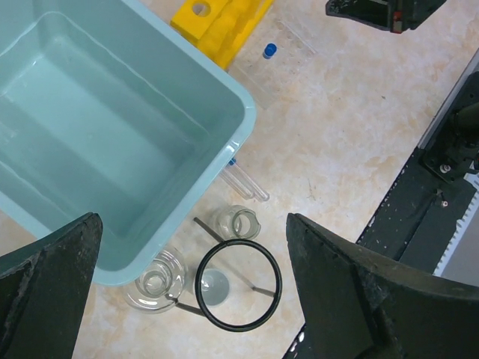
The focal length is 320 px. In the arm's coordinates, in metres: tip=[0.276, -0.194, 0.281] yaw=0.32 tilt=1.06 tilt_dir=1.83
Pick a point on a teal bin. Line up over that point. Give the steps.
Teal bin: at (53, 93)
Going straight down, the gripper lands at: (175, 230)
Gap right in the picture ≈ -0.150 m
Gap up in the picture ≈ 0.175 m
Picture right, in the arm's axes = (cos(yaw), sin(yaw)) = (cos(0.32), sin(0.32)) = (0.949, 0.315)
Picture up, in the arm's axes = (-sin(yaw), cos(yaw)) = (-0.315, 0.949)
Move = gap right × picture right + gap up × picture up = -0.150 × (0.949, 0.315) + 0.175 × (-0.315, 0.949) = (-0.197, 0.119) m
Target = tip + move = (0.276, -0.194) + (-0.197, 0.119) = (0.079, -0.075) m
Distance to move = √((-0.197)² + 0.119²) = 0.230 m
Lined up before moving (within 0.02 m)? 0.230 ≥ 0.02, so no
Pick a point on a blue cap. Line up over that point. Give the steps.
Blue cap: at (269, 50)
Going straight down, the gripper lands at: (175, 230)
Gap right in the picture ≈ 0.138 m
Gap up in the picture ≈ 0.259 m
Picture right, in the arm's axes = (cos(yaw), sin(yaw)) = (cos(0.32), sin(0.32)) = (0.949, 0.315)
Picture up, in the arm's axes = (-sin(yaw), cos(yaw)) = (-0.315, 0.949)
Move = gap right × picture right + gap up × picture up = 0.138 × (0.949, 0.315) + 0.259 × (-0.315, 0.949) = (0.049, 0.289) m
Target = tip + move = (0.276, -0.194) + (0.049, 0.289) = (0.325, 0.095) m
Distance to move = √(0.049² + 0.289²) = 0.293 m
Lined up before moving (within 0.02 m)? 0.293 ≥ 0.02, so no
